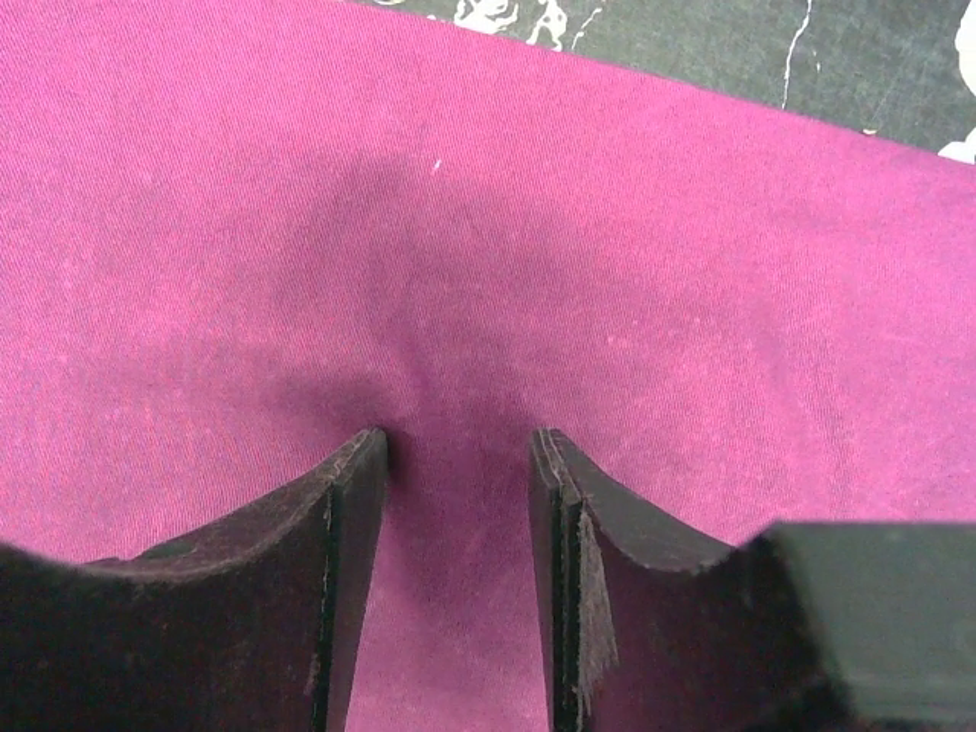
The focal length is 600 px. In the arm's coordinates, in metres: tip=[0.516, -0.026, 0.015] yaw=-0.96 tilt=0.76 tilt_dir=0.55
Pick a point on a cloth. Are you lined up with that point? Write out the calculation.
Cloth: at (229, 229)
Where the gripper would land if lowered vertically: (456, 439)
Gap right in the picture ≈ -0.053 m
Gap up in the picture ≈ 0.050 m
Picture right, in the arm's axes = (cos(yaw), sin(yaw)) = (cos(-0.96), sin(-0.96)) = (0.574, -0.819)
Picture up, in the arm's axes = (-sin(yaw), cos(yaw)) = (0.819, 0.574)
Move = gap right × picture right + gap up × picture up = -0.053 × (0.574, -0.819) + 0.050 × (0.819, 0.574) = (0.011, 0.072) m
Target = tip + move = (0.516, -0.026) + (0.011, 0.072) = (0.527, 0.046) m
Distance to move = √(0.011² + 0.072²) = 0.073 m
Lined up (within 0.02 m)? 0.073 ≥ 0.02, so no
